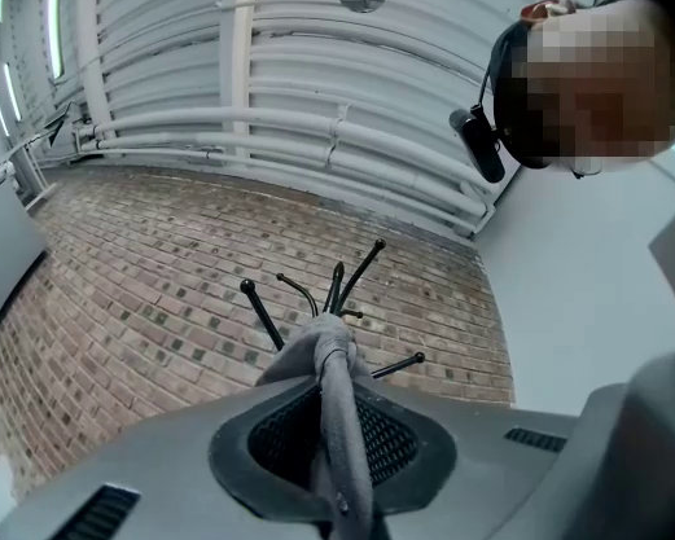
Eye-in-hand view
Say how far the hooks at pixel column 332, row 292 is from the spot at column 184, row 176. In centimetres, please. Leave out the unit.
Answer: 147.7
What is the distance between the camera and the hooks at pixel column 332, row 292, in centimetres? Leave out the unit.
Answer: 44.7
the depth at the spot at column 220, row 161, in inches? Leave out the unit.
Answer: 47.5
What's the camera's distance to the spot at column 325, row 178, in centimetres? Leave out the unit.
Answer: 113.2
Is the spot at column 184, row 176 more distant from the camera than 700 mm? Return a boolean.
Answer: True
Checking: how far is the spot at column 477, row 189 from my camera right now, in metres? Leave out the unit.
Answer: 1.191
